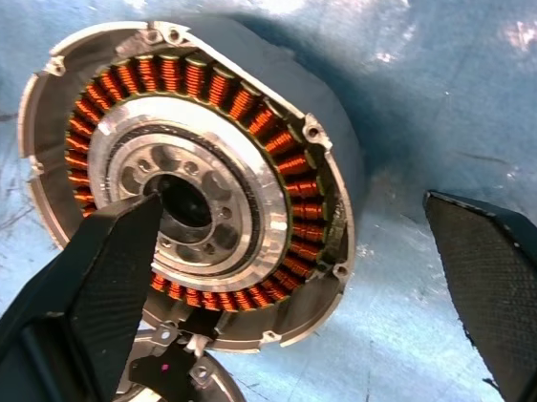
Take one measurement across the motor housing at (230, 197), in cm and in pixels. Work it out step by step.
True size ~ 10.0 cm
Opposite edges: (54, 48), (342, 292)
Size in pixels = sqrt((342 - 54)**2 + (292 - 48)**2) = 377 px
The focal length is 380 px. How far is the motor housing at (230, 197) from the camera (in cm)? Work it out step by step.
Depth = focal length * true size / size in pixels = 380 * 10.0 / 377 = 10.1 cm
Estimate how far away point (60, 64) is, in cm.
10.3
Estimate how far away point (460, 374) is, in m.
0.132
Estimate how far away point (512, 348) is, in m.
0.070
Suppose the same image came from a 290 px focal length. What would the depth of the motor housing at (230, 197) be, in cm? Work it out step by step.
Depth = focal length * true size / size in pixels = 290 * 10.0 / 377 = 7.7 cm
